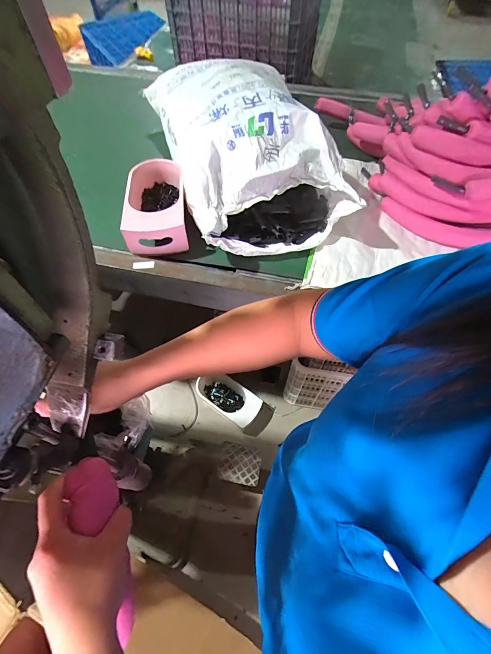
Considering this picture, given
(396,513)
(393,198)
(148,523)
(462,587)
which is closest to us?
(462,587)

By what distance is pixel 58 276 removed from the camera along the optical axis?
0.799ft

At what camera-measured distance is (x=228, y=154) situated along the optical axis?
2.398 ft

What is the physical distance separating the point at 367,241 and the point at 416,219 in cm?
15.5

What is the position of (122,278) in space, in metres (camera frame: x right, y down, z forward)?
(-0.314, -0.124, 0.804)

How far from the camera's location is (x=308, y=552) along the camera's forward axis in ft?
0.79

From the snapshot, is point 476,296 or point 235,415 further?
point 235,415

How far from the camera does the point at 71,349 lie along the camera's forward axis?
271 millimetres

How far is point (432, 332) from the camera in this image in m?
0.22

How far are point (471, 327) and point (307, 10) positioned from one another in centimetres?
197.4

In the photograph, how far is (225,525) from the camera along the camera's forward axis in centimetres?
119.1

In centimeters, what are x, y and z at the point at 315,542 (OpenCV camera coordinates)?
(5.3, 16.3, 23.8)

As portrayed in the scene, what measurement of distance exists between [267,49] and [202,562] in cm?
231.5

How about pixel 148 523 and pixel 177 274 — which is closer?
pixel 177 274

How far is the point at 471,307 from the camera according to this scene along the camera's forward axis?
0.20 meters

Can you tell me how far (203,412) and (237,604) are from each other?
670mm

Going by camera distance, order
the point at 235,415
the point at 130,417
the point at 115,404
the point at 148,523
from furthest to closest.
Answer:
the point at 235,415 > the point at 148,523 > the point at 130,417 > the point at 115,404

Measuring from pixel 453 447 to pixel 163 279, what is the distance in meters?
0.70

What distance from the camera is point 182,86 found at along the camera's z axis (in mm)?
974

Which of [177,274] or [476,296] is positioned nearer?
[476,296]

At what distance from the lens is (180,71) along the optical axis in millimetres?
1032

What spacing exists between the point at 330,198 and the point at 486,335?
2.719ft

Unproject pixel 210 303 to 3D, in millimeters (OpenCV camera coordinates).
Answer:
(-90, -60, 806)
